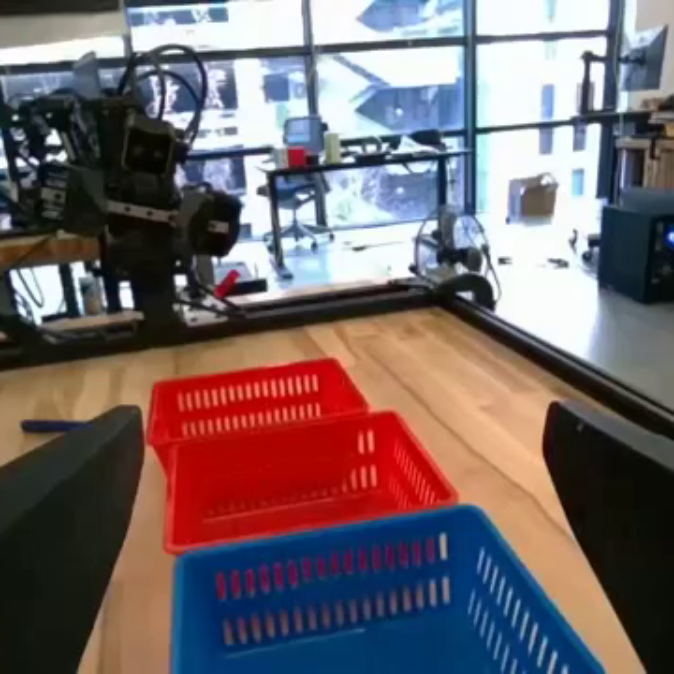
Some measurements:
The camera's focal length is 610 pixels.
do i go right to grab the blue basket located at (397, 596)?
Answer: yes
Advance the TCP 220 mm along its approach direction: would it remain short of the blue basket located at (397, 596)?
Answer: no
Give the distance from the end effector fingertips to the red basket located at (347, 470).
Answer: about 323 mm
Would you say the end effector should go up or down, in its camera view, to point directly at the blue basket located at (397, 596)?
Answer: down
